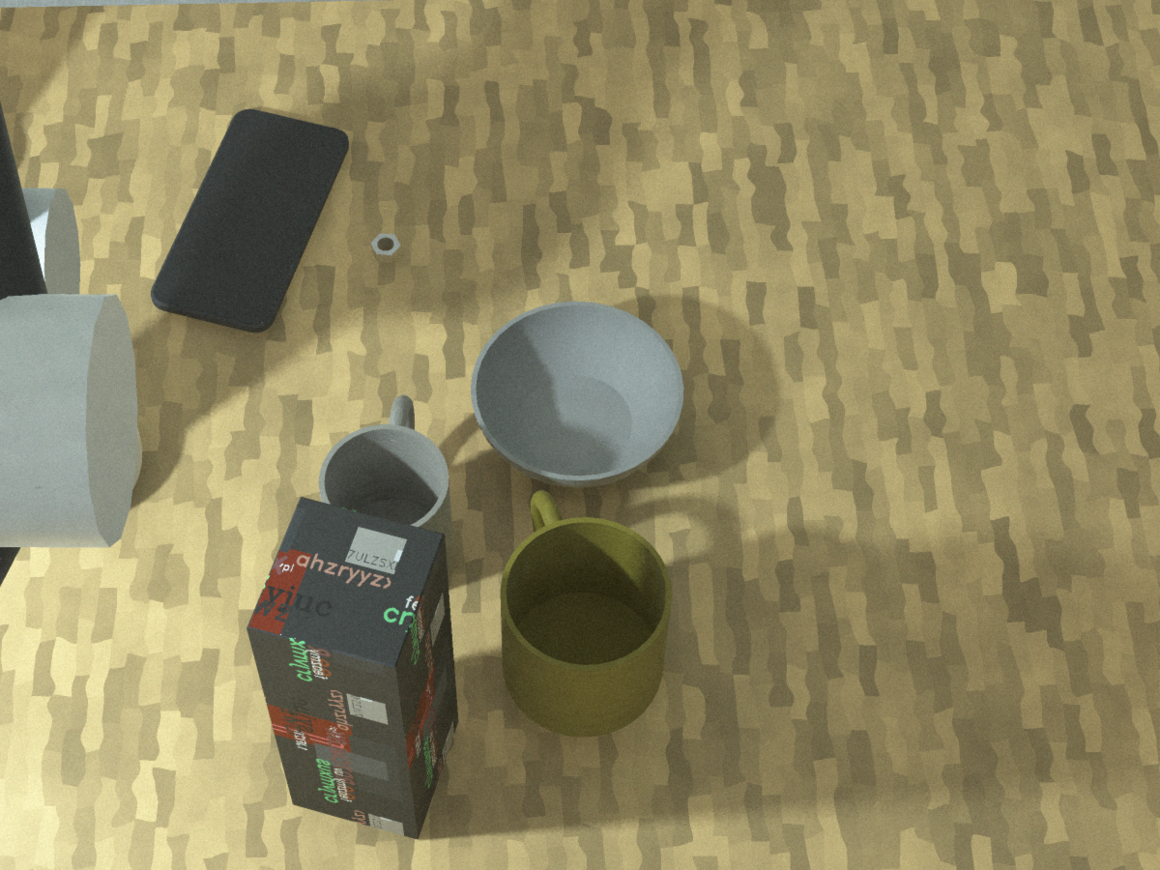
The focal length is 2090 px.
Estimate depth: the phone located at 250,220. Measure in mm. Tell me briefly.
Estimated at 1289 mm.
I want to know how far the mug located at 583,620 is from the camera. Measure in mm. Tell me briefly.
Close to 1155 mm.
How much distance lies between the bowl located at 576,393 and the phone located at 250,220, point to point in mm? Tell me briefly.
About 236 mm.
